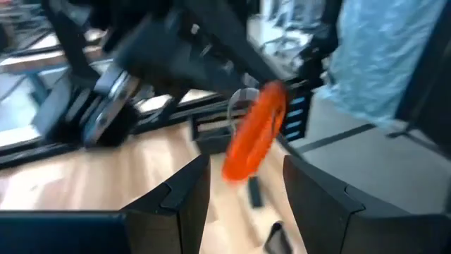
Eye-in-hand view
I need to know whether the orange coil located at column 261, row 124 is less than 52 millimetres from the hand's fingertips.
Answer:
Yes
